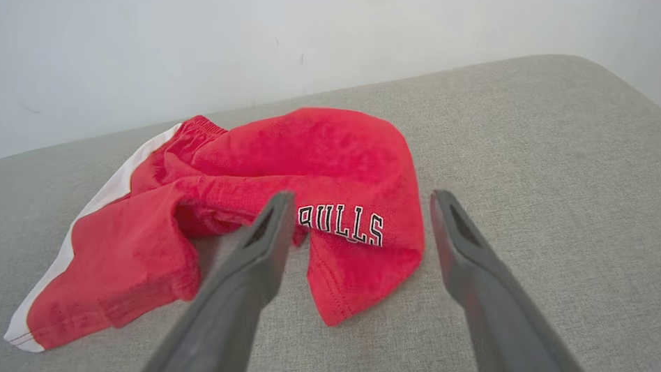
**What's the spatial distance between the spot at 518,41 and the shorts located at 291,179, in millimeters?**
The shorts located at 291,179 lies at a distance from the spot at 518,41 of about 526 millimeters.

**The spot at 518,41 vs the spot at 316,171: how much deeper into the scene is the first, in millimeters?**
Measured from the camera, the spot at 518,41 sits behind the spot at 316,171 by 273 millimeters.

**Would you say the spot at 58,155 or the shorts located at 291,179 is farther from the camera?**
Out of the spot at 58,155 and the shorts located at 291,179, the one further from the camera is the spot at 58,155.

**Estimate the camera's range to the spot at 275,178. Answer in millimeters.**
Measured from the camera, the spot at 275,178 is 260 millimeters away.

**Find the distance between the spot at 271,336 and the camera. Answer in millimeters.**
The camera sees the spot at 271,336 at a depth of 240 millimeters.

